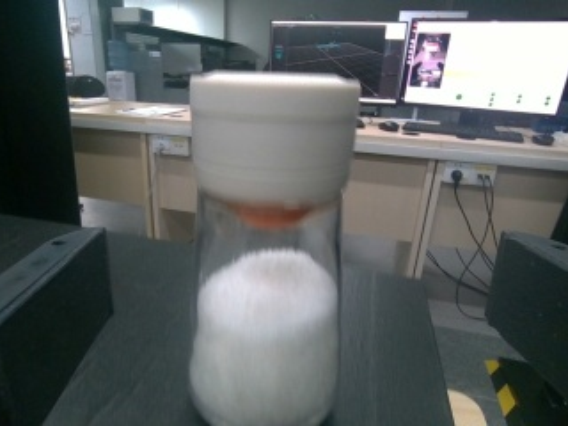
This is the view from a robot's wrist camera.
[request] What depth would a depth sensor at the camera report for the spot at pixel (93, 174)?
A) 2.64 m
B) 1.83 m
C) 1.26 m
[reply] B
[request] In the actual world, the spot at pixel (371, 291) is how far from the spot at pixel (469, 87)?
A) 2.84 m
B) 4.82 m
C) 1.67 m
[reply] C
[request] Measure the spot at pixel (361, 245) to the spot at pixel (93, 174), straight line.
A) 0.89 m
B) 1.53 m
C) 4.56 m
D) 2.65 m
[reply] B
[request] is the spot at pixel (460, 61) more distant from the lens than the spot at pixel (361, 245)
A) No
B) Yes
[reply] A
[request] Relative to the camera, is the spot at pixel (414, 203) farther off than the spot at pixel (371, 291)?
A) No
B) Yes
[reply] B
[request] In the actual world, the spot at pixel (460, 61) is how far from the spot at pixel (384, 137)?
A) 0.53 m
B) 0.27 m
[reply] A
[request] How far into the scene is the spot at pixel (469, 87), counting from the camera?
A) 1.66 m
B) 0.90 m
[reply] A
